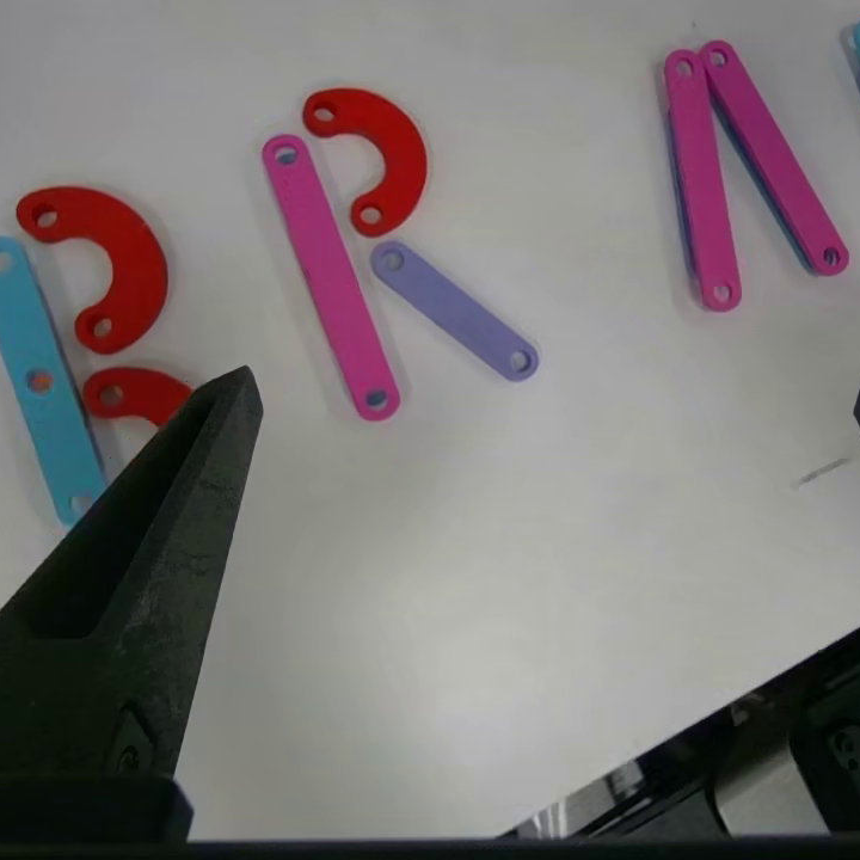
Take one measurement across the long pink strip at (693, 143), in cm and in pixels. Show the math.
Real span ≈ 13.1 cm
Edge pixels: (678, 50), (722, 310)
Span in the image = sqrt((722 - 678)^2 + (310 - 50)^2) = 264 px
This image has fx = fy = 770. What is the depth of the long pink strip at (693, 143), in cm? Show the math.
Depth = focal length * real span / span in the image = 770 * 13.1 / 264 = 38.2 cm
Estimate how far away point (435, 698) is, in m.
0.32
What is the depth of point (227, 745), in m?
0.31
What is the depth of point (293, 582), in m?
0.32
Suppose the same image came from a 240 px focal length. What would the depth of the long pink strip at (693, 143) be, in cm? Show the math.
Depth = focal length * real span / span in the image = 240 * 13.1 / 264 = 11.9 cm
